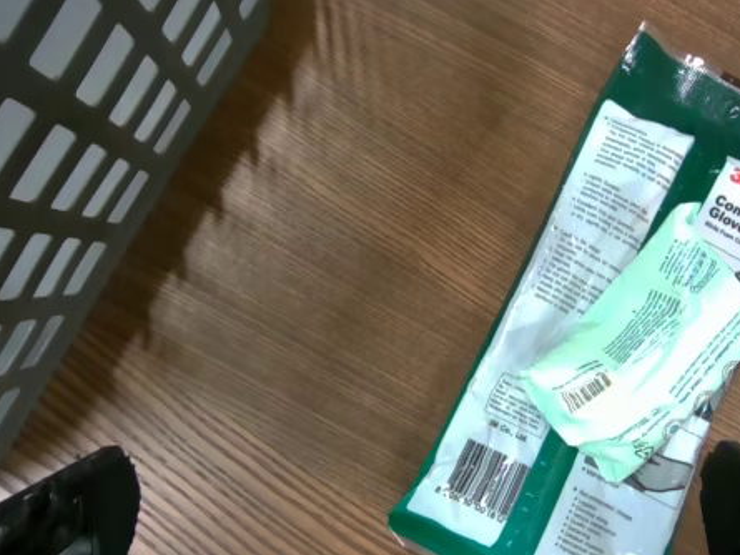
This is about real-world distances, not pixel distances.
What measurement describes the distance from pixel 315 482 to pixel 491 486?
92mm

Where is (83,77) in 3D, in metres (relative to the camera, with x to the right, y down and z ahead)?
(-0.093, -0.065, 0.186)

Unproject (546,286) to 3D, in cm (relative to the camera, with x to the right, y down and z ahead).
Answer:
(9.0, 0.5, 26.9)

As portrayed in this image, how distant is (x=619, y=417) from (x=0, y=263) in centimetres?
25.7

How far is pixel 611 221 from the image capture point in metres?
0.269

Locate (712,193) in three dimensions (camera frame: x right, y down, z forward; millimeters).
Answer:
(180, -44, 267)

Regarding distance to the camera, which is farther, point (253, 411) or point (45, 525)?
point (253, 411)

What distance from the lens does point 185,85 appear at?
25.1 centimetres

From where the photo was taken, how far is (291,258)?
0.964ft

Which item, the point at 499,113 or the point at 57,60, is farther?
the point at 499,113

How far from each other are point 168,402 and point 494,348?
0.566 ft

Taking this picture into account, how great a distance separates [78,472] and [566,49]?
11.95 inches

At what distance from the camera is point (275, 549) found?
0.284 meters

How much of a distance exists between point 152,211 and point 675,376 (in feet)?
0.902

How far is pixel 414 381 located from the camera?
0.285 meters

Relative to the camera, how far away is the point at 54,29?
0.163 metres

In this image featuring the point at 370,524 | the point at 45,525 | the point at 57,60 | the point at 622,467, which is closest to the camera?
the point at 45,525

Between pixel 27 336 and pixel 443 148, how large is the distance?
0.217 m

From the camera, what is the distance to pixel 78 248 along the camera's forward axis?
249 mm

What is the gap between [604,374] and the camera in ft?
0.774

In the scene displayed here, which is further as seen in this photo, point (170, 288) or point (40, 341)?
point (170, 288)

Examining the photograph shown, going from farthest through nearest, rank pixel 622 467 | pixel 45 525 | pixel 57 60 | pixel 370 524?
pixel 370 524 > pixel 622 467 > pixel 57 60 > pixel 45 525

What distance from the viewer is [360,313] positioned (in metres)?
0.290
